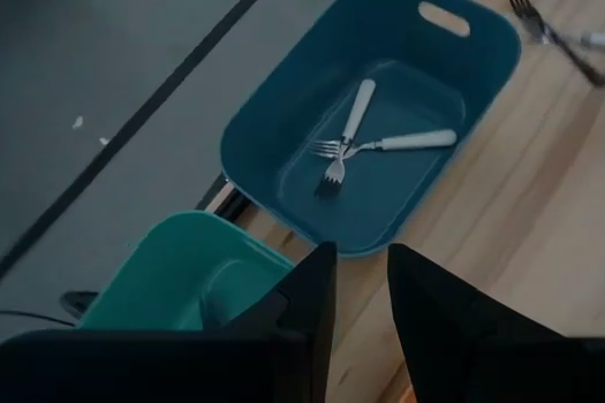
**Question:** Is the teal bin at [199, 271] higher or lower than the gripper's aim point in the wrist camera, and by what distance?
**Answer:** Down 152 millimetres

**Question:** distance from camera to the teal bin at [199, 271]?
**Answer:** 397 millimetres

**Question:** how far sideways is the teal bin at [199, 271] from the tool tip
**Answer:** Left 154 millimetres

